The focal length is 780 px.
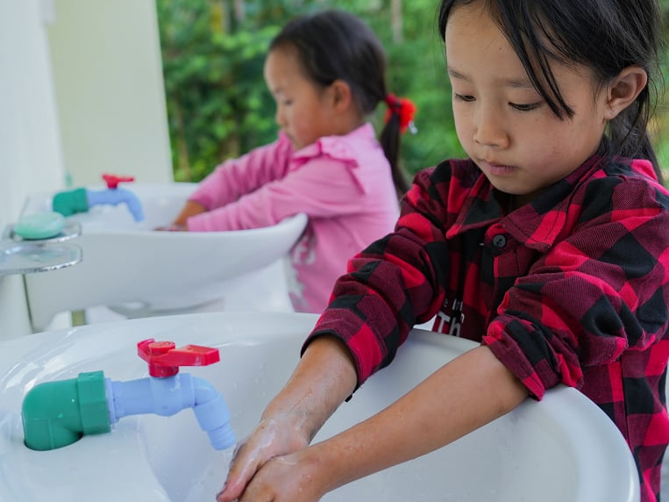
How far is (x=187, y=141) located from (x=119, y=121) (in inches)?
82.8

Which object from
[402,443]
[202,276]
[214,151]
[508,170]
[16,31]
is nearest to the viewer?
[402,443]

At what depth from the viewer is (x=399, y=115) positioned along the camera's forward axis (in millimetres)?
1546

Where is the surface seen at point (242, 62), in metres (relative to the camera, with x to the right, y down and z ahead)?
(-0.53, -1.08, 4.40)

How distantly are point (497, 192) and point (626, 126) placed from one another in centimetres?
14

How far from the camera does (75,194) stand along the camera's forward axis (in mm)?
1100

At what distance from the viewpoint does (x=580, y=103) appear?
73cm

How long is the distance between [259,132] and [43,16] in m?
2.64

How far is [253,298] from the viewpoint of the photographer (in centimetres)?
167

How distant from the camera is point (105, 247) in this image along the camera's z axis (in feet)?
3.12

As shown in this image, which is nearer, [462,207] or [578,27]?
[578,27]

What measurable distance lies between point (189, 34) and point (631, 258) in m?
4.02

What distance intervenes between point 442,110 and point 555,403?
488cm

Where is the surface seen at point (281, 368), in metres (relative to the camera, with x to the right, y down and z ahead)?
(-0.05, 0.11, 0.76)

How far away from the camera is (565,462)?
0.56m

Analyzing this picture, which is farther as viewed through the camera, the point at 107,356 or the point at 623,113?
the point at 623,113

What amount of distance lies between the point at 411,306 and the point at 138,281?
15.6 inches

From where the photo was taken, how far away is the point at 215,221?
4.30 ft

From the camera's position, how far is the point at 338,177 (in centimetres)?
141

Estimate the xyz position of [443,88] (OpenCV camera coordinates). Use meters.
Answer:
(0.73, -1.10, 5.28)

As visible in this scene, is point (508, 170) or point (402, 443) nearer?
point (402, 443)

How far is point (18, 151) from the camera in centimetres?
113

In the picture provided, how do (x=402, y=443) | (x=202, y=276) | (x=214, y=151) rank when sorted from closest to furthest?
(x=402, y=443) → (x=202, y=276) → (x=214, y=151)
